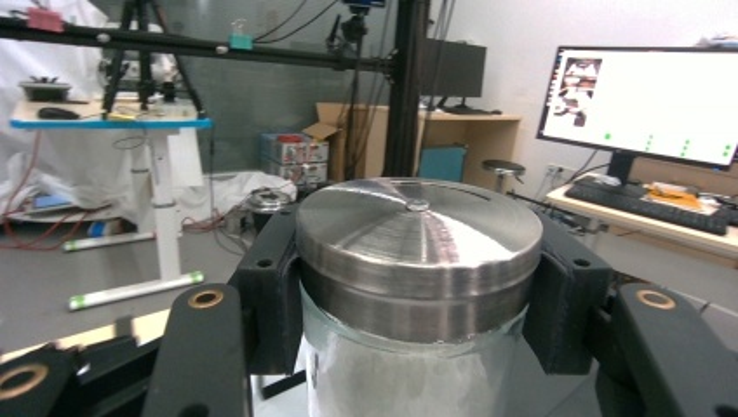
Please identify which of the point at [611, 25] and the lid near [418, 235] is nearest the camera.
(A) the lid near [418, 235]
(B) the point at [611, 25]
(A)

Can you tell if the jar near [409, 365] is closer to the camera than the point at [717, 150]?
(A) No
(B) Yes
(B)

What's the range from the camera to the point at [432, 355]?
(A) 7 cm
(B) 10 cm
(A)

Say the depth of the point at [502, 65].
(A) 320 cm
(B) 186 cm
(A)

Say the depth of the point at [32, 238].
(A) 207 cm
(B) 123 cm
(A)

How far away from the viewer does the point at [124, 138] sit?
(A) 113 cm
(B) 215 cm
(C) 409 cm
(B)

If I'm looking through this camera, how far away is the point at [87, 155]?
(A) 333 cm
(B) 802 cm
(C) 517 cm
(D) 215 cm
(D)

